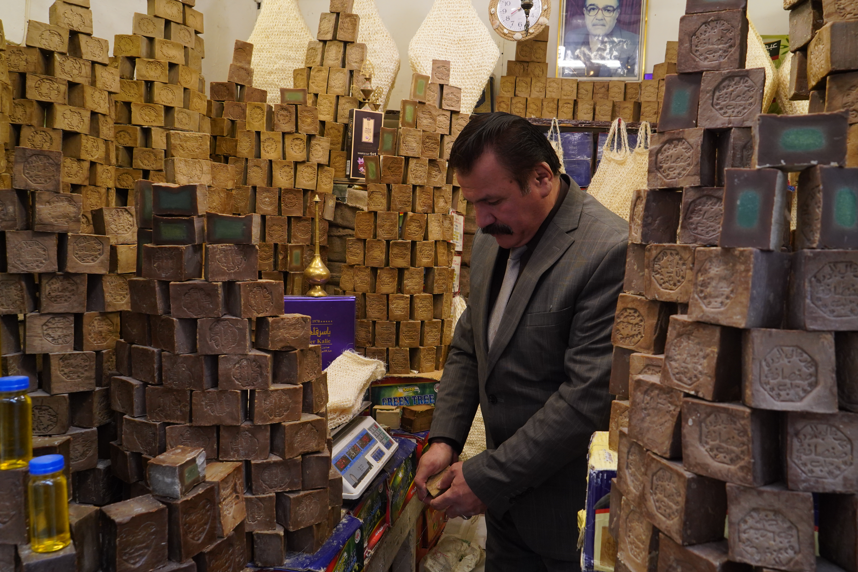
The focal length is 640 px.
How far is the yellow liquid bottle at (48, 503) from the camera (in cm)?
68.5
